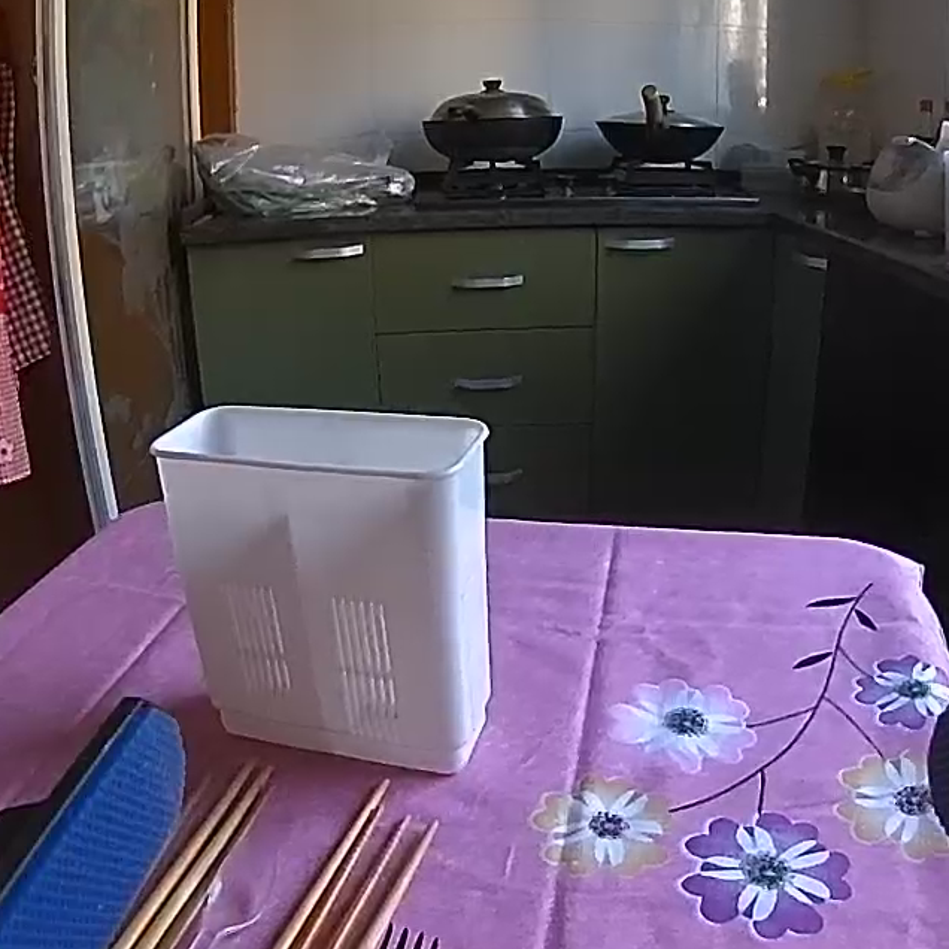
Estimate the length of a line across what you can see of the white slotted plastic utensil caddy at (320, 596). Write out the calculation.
True size ~ 16.2 cm
Edge pixels: (320, 411), (320, 749)
Size in the image = 749 - 411 = 338 px
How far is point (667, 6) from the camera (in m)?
2.23
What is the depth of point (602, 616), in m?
0.55
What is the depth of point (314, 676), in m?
0.40
